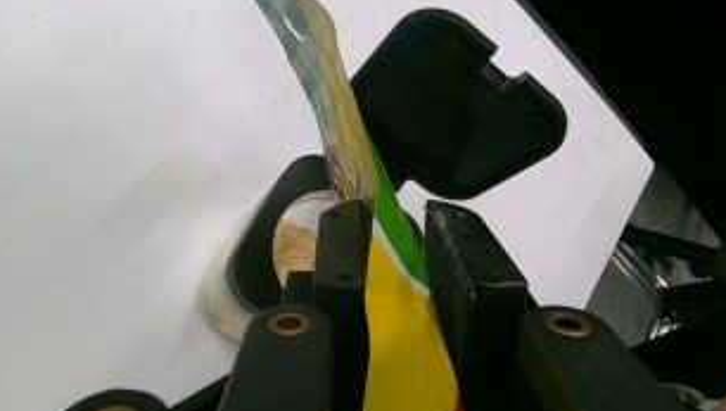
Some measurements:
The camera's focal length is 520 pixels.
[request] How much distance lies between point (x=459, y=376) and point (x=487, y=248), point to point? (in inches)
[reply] About 0.9 in.
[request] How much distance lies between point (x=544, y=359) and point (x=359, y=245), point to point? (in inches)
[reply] About 1.6 in.
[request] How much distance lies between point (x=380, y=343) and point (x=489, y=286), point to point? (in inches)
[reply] About 0.8 in.
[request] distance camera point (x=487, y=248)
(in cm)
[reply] It's about 9.1 cm away.
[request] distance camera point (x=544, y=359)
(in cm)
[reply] I'd say 6.9 cm.
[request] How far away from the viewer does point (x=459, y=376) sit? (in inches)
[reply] Its depth is about 3.3 in.
